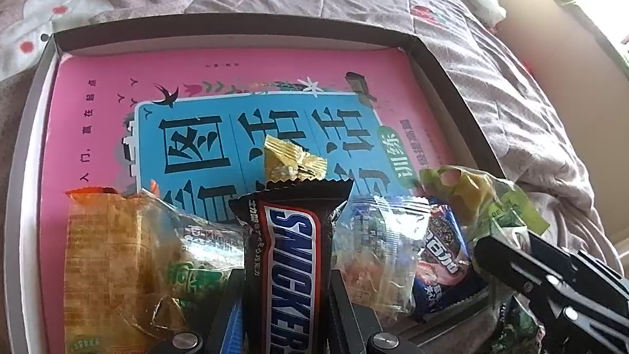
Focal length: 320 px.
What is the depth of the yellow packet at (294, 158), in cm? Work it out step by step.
Physical size ≈ 3.0 cm
Endpoints: (264, 158), (321, 158)
Size in pixels = 321 - 264 = 57 px
Distance = focal length * physical size / size in pixels = 320 * 3.0 / 57 = 16.8 cm
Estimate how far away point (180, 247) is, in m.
0.120
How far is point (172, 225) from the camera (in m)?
0.127
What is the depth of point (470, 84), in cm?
29.0
